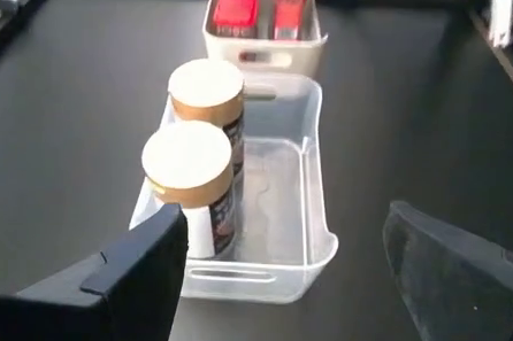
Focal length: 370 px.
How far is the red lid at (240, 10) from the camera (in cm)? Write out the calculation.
True size: about 4.9 cm
Edges: (215, 10), (257, 10)
Size in pixels = 257 - 215 = 42 px
Depth = focal length * true size / size in pixels = 370 * 4.9 / 42 = 43.2 cm
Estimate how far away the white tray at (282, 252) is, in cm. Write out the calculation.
True size: about 20.3 cm
Edges: (248, 300), (315, 83)
Size in pixels = sqrt((315 - 248)^2 + (300 - 83)^2) = 227 px
Depth = focal length * true size / size in pixels = 370 * 20.3 / 227 = 33.1 cm
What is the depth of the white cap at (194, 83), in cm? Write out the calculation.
True size: about 6.0 cm
Edges: (168, 83), (243, 83)
Size in pixels = 243 - 168 = 75 px
Depth = focal length * true size / size in pixels = 370 * 6.0 / 75 = 29.6 cm
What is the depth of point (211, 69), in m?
0.309
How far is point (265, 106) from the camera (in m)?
0.380
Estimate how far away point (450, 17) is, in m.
0.622
